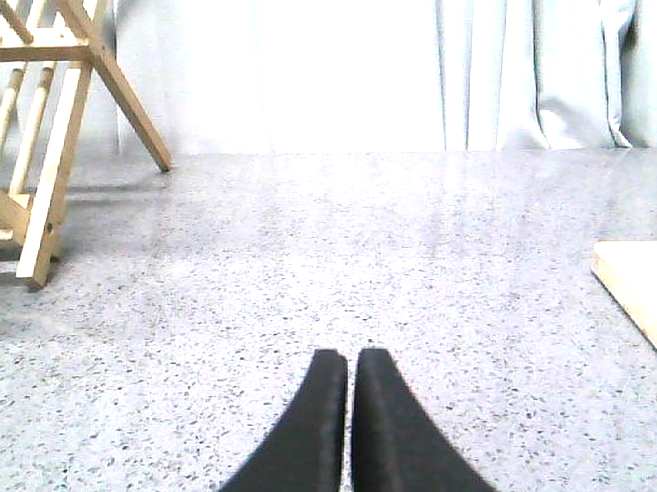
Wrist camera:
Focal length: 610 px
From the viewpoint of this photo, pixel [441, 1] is 66 cm away.
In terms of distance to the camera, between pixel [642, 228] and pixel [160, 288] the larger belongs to pixel [642, 228].
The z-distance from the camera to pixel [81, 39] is 45 cm.
